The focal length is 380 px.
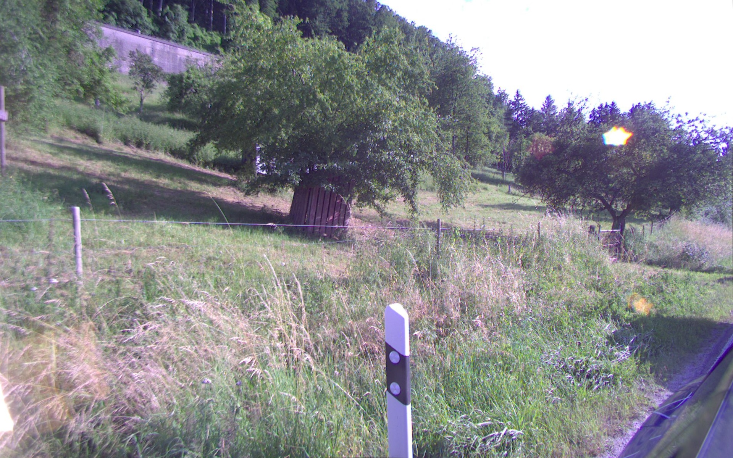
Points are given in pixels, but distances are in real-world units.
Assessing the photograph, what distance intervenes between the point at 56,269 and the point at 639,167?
74.7 ft

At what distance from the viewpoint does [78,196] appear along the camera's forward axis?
8.25 meters

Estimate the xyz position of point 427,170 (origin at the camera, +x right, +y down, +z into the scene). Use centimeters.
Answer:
(193, -152, 1108)

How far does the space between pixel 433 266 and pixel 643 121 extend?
16.4m

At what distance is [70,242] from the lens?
5589 mm

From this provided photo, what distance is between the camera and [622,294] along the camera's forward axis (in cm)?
702

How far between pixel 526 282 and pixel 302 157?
5.59 meters

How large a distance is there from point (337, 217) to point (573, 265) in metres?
6.15

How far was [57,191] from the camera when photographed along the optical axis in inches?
321

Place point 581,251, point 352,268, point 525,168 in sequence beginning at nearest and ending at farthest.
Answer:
point 352,268 < point 581,251 < point 525,168

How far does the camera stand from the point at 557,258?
8.42 metres

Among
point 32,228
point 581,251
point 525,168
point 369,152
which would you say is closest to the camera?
point 32,228

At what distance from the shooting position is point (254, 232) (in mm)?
8784

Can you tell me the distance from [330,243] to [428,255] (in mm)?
4276

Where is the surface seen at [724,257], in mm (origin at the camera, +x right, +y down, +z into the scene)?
(14415, 1258, 15072)

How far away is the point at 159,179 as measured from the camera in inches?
524

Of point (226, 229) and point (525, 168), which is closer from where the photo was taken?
point (226, 229)

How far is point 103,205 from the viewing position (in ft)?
25.8

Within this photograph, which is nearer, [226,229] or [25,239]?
[25,239]

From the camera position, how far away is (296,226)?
10.7 meters

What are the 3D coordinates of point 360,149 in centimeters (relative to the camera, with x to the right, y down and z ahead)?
(-4, -199, 1040)

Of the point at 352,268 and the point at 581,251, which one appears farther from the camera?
the point at 581,251

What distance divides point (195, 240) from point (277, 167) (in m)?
2.89
